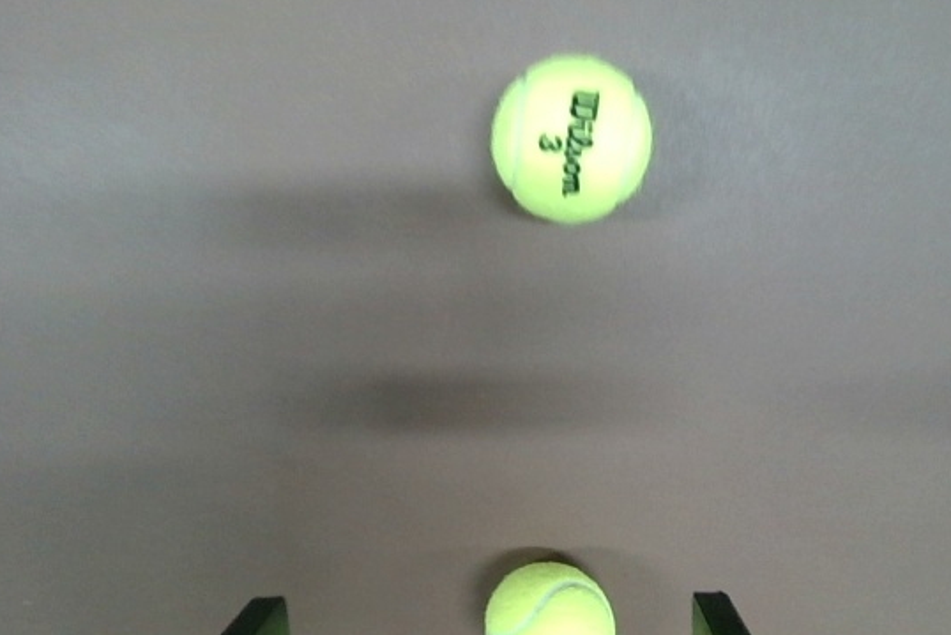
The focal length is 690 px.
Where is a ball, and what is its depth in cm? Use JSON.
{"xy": [573, 135], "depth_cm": 26.4}
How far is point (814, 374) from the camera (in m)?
0.351
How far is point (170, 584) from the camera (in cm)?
39.4
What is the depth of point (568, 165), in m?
0.269
